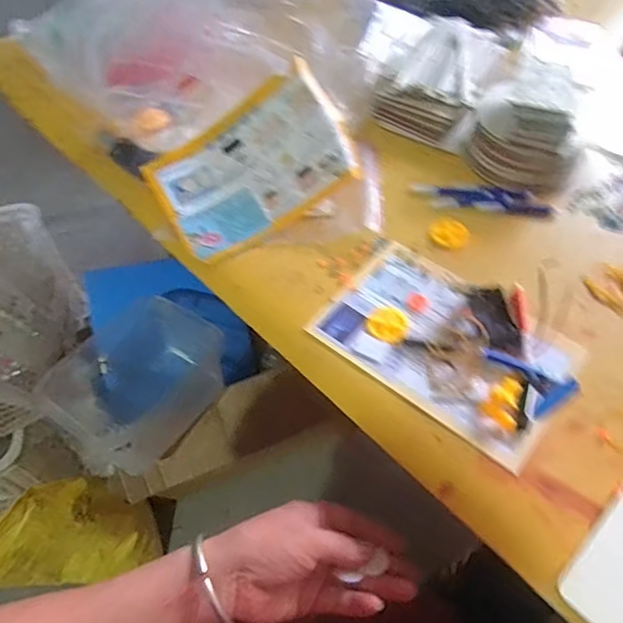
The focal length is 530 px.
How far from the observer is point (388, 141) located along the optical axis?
2.043ft

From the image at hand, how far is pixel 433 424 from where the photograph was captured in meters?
0.427

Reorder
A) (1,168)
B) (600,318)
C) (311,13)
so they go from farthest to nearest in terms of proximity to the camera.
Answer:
(1,168) > (311,13) > (600,318)

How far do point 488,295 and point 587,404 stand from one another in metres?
0.123

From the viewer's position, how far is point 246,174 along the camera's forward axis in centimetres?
55.7

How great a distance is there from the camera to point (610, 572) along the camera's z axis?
1.181ft

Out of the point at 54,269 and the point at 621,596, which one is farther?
the point at 54,269

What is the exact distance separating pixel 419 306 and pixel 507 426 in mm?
131

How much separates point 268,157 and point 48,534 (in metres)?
0.710

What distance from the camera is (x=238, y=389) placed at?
0.882 meters

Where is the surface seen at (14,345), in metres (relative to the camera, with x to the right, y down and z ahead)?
(-0.481, 0.056, 0.865)

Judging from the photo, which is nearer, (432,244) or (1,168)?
(432,244)

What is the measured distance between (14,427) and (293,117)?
68.8 cm

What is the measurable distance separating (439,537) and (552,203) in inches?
20.29

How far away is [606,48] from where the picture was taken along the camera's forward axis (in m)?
0.733

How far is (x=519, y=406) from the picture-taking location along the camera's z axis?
1.382 feet

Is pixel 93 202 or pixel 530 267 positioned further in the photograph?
pixel 93 202

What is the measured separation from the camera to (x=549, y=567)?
1.189 feet

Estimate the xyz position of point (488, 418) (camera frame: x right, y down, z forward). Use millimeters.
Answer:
(141, 86, 421)

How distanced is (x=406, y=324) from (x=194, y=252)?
0.220 metres

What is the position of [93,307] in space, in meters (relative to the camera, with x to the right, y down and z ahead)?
(-0.359, -0.006, 0.880)

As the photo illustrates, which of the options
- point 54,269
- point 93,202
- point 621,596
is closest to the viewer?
point 621,596

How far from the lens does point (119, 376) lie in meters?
0.902
